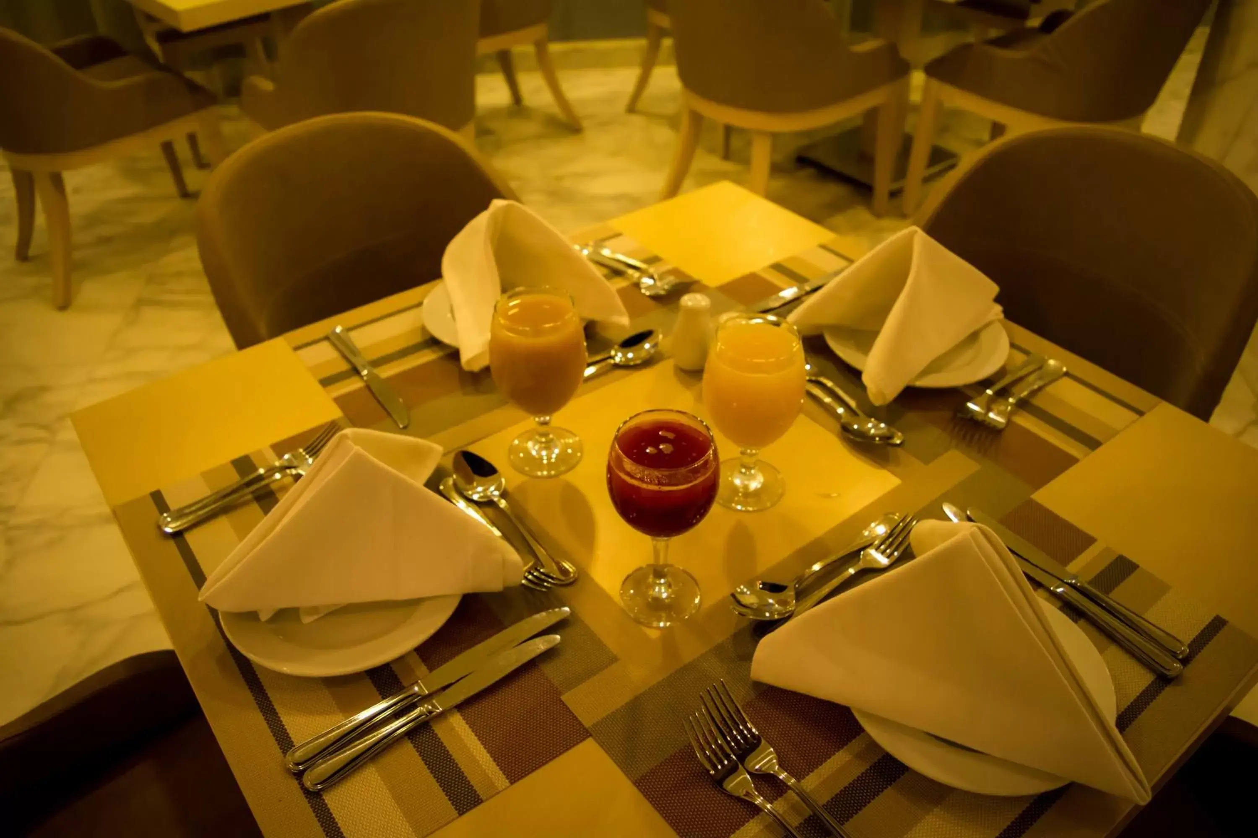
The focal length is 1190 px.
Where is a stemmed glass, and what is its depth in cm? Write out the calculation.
Position in the image: (661, 505)
Endpoints: (658, 626), (663, 410)
Size in pixels = √((663 - 658)² + (626 - 410)²) = 216 px
Physical size ≈ 14.5 cm
Distance = focal length · physical size / size in pixels = 1190 · 14.5 / 216 = 79.9 cm
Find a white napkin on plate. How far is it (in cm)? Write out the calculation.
Position in the image: (955, 661)
Endpoints: (823, 604), (1147, 782)
Size in pixels = √((1147 - 823)² + (782 - 604)²) = 370 px
Physical size ≈ 22.1 cm
Distance = focal length · physical size / size in pixels = 1190 · 22.1 / 370 = 71.1 cm
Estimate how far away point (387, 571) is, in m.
0.794
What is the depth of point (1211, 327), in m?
1.093
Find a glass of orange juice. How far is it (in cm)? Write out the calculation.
Position in the image: (754, 402)
Endpoints: (746, 510), (756, 314)
Size in pixels = √((756 - 746)² + (510 - 314)²) = 196 px
Physical size ≈ 14.6 cm
Distance = focal length · physical size / size in pixels = 1190 · 14.6 / 196 = 88.6 cm
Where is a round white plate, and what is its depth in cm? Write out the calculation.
Position in the image: (985, 764)
Endpoints: (915, 769), (1108, 671)
Size in pixels = √((1108 - 915)² + (769 - 671)²) = 216 px
Physical size ≈ 13.1 cm
Distance = focal length · physical size / size in pixels = 1190 · 13.1 / 216 = 72.2 cm
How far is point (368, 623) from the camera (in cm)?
79.9
